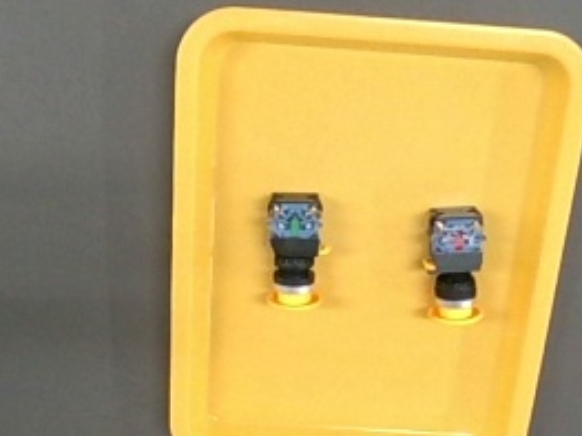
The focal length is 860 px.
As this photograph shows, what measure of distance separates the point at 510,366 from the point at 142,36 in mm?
346

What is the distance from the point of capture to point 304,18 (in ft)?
1.758

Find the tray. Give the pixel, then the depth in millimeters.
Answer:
(346,406), 648 millimeters

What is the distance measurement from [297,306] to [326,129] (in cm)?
12.3

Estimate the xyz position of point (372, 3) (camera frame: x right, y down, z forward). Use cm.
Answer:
(5.3, -13.8, 56.5)

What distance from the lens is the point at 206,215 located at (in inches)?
23.36

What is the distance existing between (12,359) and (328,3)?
0.348 m

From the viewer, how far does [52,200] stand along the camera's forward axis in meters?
0.605

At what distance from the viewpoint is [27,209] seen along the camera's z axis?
60.7 cm

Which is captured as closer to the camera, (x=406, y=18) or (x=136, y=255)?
(x=406, y=18)

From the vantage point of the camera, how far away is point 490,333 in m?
0.628

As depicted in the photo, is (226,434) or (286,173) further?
(226,434)

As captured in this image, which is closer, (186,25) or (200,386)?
(186,25)

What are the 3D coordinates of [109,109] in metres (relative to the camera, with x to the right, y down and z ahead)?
(-0.123, -0.073, 0.587)

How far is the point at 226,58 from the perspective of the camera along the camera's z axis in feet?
1.873

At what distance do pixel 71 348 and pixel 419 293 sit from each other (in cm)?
26.2

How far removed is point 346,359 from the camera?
0.636 m

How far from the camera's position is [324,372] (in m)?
0.639
